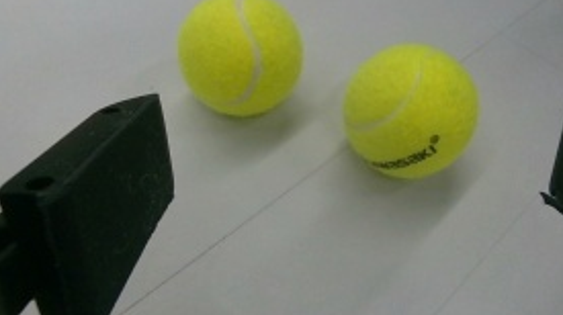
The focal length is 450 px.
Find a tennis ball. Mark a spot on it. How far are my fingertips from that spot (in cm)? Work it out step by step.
Where the fingertips would meet: at (352, 136), depth ~ 10.8 cm
Tennis ball: at (238, 37), depth ~ 21.1 cm
Ahead = object depth - fingertip depth = 21.1 - 10.8 = 10.3 cm
Right of the fingertips ~ -5.0 cm
Down from the fingertips ~ -5.1 cm
Straight-line distance = sqrt(ahead**2 + right**2 + down**2) = sqrt(10.3**2 + (-5.0)**2 + (-5.1)**2) = 12.5 cm
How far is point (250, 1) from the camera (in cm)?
21.9
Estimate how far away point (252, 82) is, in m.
0.219
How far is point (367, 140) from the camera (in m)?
0.209
